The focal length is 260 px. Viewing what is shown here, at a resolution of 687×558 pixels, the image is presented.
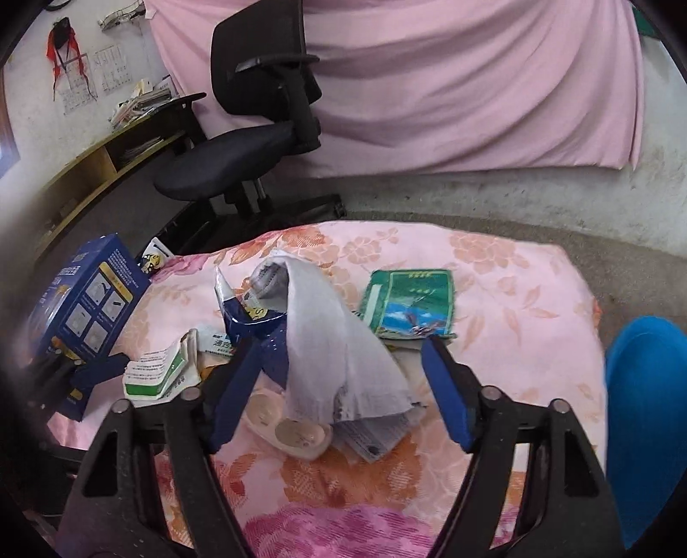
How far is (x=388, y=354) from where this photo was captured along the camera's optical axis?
0.123 meters

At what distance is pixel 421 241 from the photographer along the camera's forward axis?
0.757ft

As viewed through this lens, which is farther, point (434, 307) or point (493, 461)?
point (434, 307)

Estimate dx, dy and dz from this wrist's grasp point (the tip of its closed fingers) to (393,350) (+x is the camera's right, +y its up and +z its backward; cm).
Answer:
(3.6, -1.6, -4.1)

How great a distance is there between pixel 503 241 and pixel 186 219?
4.801 ft

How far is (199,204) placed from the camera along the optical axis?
4.328ft

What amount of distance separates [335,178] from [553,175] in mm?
930

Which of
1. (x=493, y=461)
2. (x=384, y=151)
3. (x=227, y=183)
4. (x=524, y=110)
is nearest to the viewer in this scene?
(x=493, y=461)

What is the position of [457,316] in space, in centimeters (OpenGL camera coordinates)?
(8.7, -3.1, -17.7)

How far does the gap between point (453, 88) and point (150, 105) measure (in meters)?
1.143

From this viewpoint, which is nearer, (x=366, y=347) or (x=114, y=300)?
(x=366, y=347)

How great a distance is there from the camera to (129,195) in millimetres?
876

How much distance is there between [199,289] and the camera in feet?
0.755

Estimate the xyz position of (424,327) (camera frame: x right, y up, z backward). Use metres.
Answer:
(0.057, -0.037, -0.168)

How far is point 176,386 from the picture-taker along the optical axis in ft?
0.478

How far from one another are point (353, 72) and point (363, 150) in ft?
0.967

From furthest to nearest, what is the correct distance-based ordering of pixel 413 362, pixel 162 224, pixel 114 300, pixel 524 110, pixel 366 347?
pixel 162 224, pixel 524 110, pixel 114 300, pixel 413 362, pixel 366 347

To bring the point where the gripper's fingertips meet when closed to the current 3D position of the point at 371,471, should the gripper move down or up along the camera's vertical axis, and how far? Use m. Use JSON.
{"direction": "down", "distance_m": 0.064}

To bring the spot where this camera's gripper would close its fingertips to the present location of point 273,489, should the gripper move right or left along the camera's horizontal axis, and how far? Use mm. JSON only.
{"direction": "left", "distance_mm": 34}

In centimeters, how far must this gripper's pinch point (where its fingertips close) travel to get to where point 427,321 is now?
7.3

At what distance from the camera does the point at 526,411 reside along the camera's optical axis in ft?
0.199

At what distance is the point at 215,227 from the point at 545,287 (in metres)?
1.502

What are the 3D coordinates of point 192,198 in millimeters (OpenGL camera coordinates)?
(-340, 173, -527)

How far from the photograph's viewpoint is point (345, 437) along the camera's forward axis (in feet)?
0.397

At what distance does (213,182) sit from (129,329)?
1.229 ft

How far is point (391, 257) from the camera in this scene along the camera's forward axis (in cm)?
22.6

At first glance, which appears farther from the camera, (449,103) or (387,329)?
(449,103)
